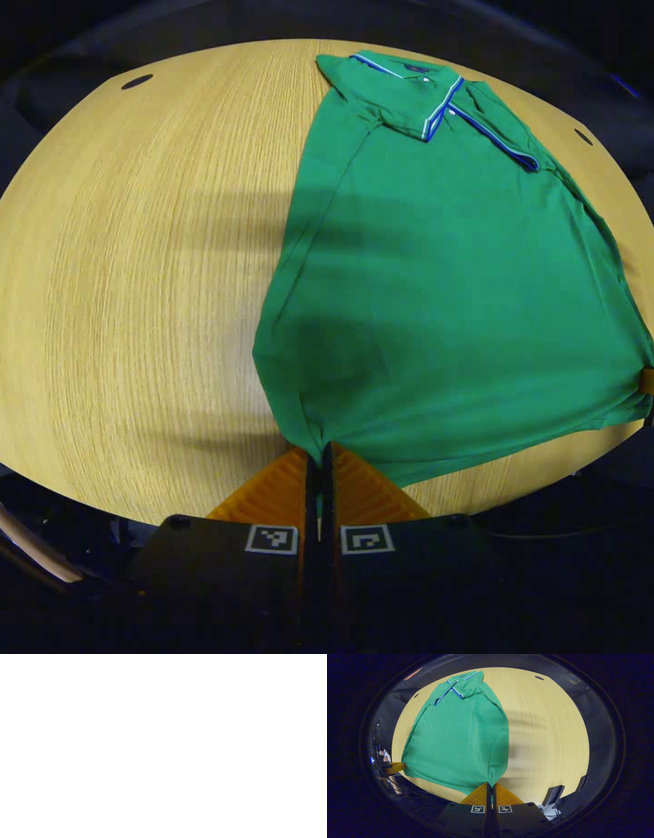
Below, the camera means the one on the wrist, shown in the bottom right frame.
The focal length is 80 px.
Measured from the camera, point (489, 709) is 0.19 m away.
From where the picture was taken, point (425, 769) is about 0.19 m away.
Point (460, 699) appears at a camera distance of 0.20 m.
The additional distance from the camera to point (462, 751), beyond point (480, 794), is 0.08 m.
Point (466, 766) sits 0.18 m from the camera.
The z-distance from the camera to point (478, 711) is 0.19 m.
